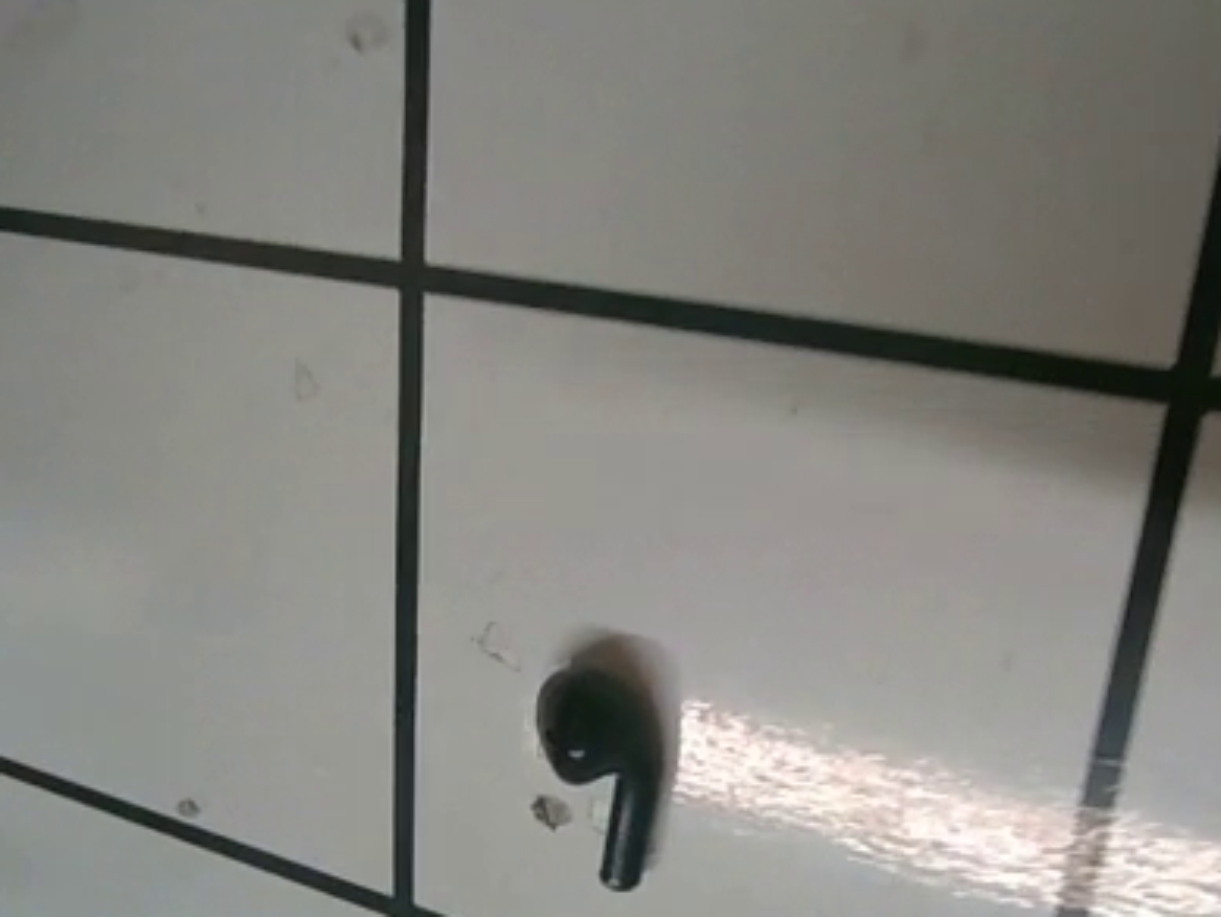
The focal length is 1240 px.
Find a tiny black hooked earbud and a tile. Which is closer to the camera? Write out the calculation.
Tiny black hooked earbud: at (594, 717), depth ≈ 16.8 cm
Tile: at (896, 80), depth ≈ 13.6 cm
Compare the depths: 13.6 < 16.8
Closer to the camera: tile
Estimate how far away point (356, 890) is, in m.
0.203
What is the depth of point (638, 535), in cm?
16.4
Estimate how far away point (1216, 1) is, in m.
0.122
